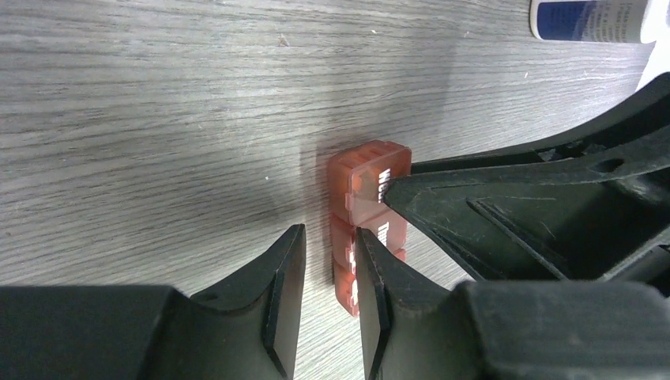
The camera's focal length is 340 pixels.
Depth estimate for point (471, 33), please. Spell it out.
nineteen centimetres
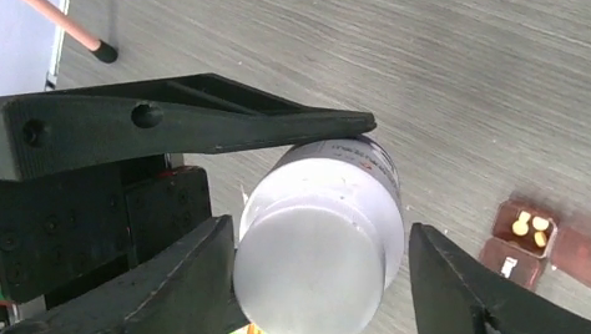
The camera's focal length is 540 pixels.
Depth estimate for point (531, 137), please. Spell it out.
thirty-six centimetres
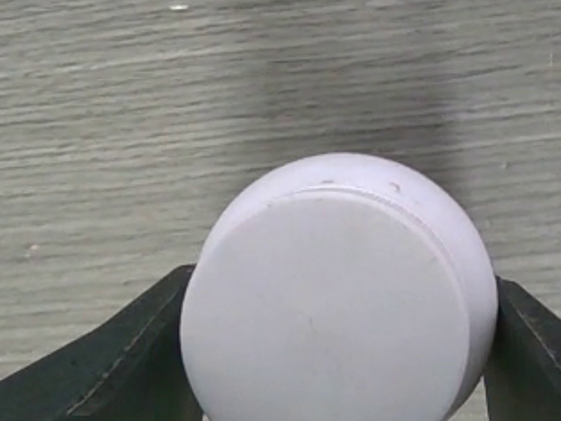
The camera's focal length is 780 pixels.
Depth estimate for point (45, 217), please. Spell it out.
twenty-one centimetres
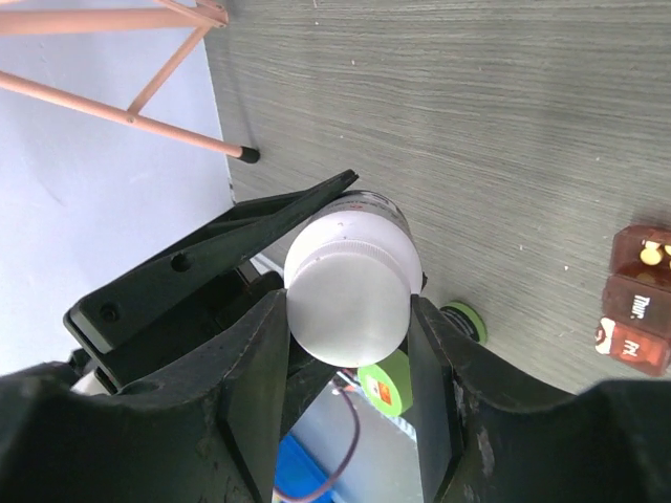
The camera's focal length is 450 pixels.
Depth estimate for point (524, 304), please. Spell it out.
thirty-four centimetres
